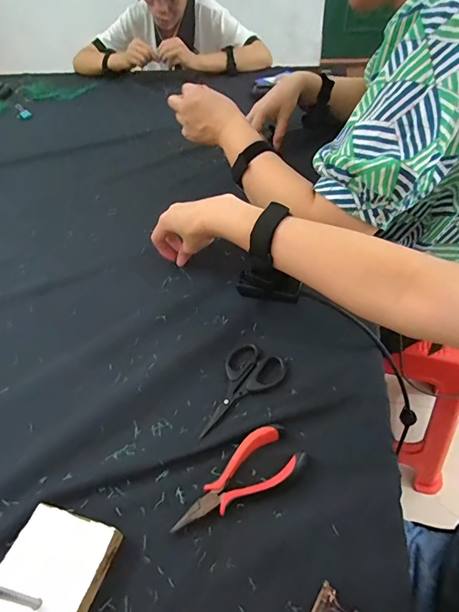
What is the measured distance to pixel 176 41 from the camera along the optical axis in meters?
1.05

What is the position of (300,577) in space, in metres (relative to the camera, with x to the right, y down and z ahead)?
(0.050, 0.192, 0.278)

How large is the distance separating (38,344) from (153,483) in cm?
22.1

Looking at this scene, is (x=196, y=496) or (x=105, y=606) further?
(x=196, y=496)

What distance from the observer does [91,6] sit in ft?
5.95

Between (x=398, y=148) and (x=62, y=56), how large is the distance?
223.4cm

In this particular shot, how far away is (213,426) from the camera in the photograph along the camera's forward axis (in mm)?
361

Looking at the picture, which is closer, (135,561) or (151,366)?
(135,561)

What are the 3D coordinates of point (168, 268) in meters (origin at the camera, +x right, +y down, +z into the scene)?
(-0.082, -0.050, 0.531)

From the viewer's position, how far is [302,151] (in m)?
0.79

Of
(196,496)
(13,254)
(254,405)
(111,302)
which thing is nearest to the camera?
(196,496)

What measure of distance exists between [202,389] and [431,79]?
1.272ft

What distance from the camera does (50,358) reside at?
1.416 feet

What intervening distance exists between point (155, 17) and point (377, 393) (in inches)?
47.86

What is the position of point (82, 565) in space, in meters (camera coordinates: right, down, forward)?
(-0.104, 0.183, 0.278)

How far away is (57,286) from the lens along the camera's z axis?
1.721 ft

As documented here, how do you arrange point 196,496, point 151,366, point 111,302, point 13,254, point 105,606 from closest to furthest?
point 105,606 < point 196,496 < point 151,366 < point 111,302 < point 13,254

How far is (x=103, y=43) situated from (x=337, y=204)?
1.19m

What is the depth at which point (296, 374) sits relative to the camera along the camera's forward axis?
1.301 ft

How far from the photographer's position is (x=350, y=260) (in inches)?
13.06

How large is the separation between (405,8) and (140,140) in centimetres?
54.5

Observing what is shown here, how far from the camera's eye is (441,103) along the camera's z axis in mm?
397

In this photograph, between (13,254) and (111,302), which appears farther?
(13,254)
